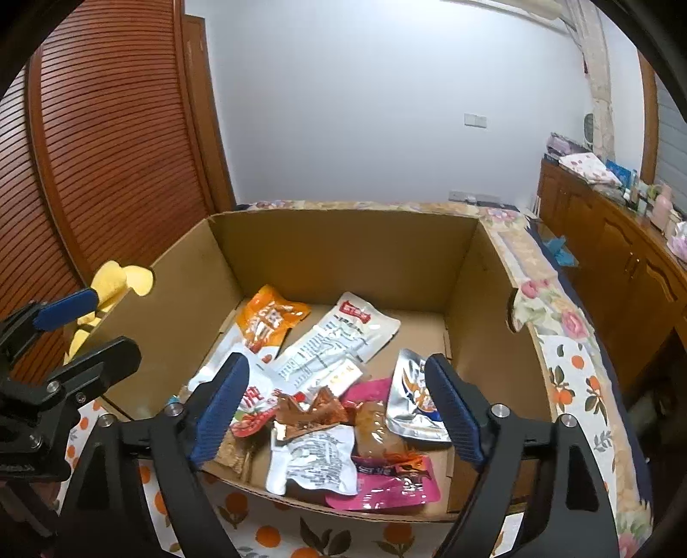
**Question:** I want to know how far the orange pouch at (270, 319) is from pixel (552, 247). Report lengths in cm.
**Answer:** About 172.4 cm apart.

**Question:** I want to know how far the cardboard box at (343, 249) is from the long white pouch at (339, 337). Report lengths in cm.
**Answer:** About 9.1 cm apart.

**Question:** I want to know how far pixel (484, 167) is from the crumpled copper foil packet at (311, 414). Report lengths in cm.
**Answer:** About 204.5 cm apart.

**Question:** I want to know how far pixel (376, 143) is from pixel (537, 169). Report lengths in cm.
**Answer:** About 129.4 cm apart.

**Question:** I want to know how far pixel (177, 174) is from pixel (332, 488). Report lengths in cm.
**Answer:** About 114.3 cm apart.

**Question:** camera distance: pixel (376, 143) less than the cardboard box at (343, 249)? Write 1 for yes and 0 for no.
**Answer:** 0

